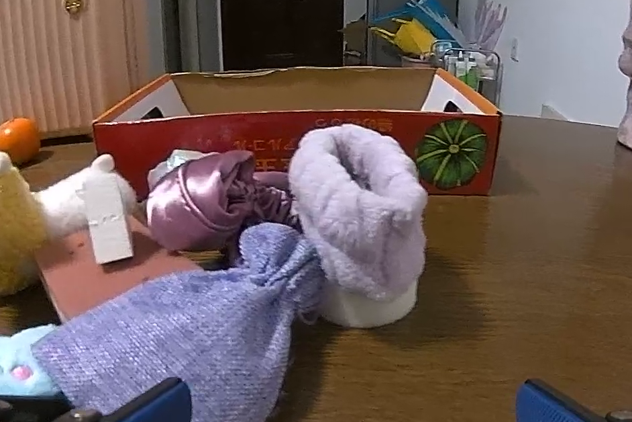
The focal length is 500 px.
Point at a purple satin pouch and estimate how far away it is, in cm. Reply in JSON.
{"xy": [203, 203], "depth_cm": 23.6}
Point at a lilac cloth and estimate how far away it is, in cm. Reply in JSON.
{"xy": [359, 194], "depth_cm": 21.0}
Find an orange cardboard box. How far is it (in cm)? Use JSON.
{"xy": [449, 127], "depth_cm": 37.1}
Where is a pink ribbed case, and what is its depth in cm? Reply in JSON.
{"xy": [46, 39], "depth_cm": 47.1}
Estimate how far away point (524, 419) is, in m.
0.128
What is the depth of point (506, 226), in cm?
36.0
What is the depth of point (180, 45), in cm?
363.1
